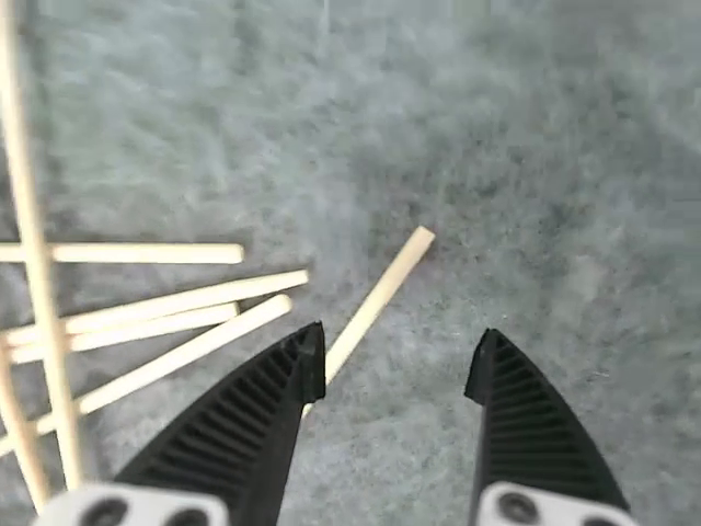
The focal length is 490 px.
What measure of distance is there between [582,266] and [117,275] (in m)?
0.138

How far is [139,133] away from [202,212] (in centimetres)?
2.9

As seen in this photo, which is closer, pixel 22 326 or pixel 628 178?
pixel 628 178

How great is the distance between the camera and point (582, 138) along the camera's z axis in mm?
134

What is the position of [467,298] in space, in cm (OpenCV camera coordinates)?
(3.1, 1.0, 14.4)

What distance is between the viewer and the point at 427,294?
145mm

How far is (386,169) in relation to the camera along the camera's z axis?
0.463 feet

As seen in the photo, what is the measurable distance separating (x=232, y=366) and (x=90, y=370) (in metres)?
0.047

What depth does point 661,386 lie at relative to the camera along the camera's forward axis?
0.141 metres

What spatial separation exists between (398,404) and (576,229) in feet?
0.239

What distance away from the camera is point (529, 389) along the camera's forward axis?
0.104 meters

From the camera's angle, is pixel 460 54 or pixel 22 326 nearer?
pixel 460 54

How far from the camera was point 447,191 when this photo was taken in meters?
0.140

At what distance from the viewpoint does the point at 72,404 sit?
15.9cm

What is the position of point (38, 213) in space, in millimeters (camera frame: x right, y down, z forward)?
(-99, -16, 152)

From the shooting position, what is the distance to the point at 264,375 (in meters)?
0.108

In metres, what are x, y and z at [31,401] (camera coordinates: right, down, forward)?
(-0.108, 0.045, 0.162)

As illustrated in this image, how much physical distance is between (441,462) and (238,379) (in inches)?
3.07

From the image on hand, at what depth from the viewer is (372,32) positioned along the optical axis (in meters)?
0.136

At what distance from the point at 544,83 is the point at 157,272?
0.124m
